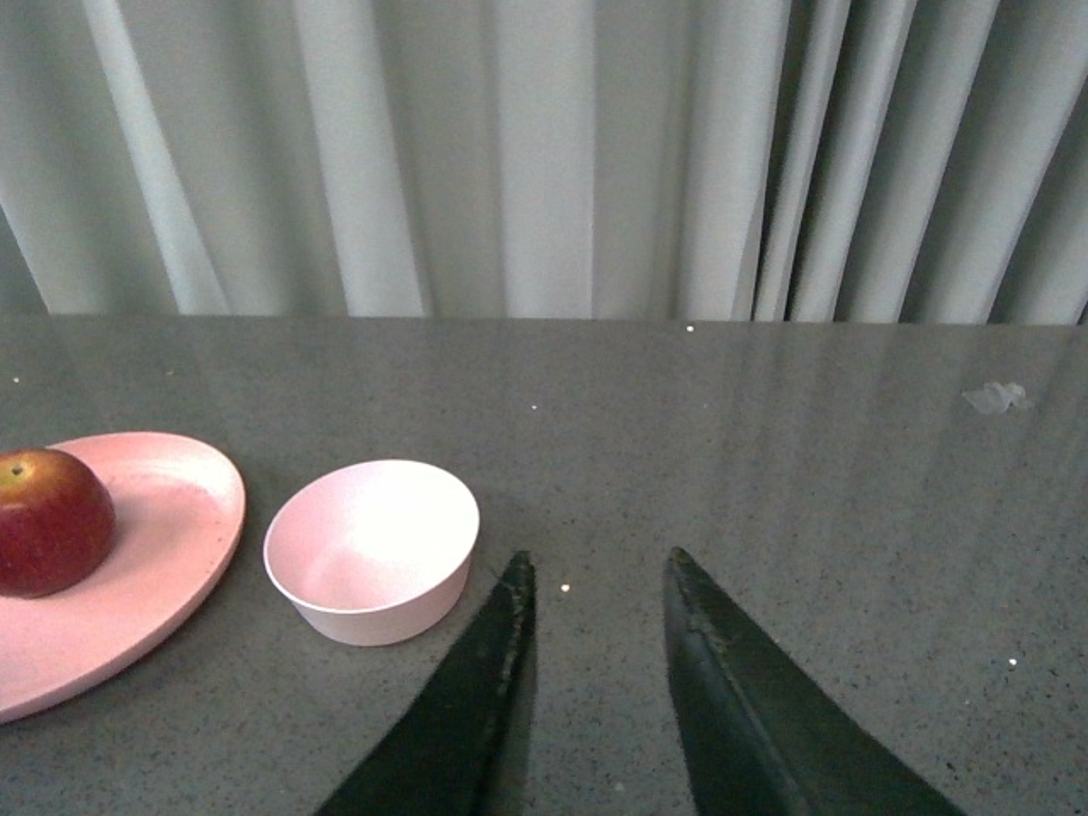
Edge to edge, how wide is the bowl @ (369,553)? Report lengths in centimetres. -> 12.1 cm
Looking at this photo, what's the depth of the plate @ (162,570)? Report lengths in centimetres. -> 41.4 cm
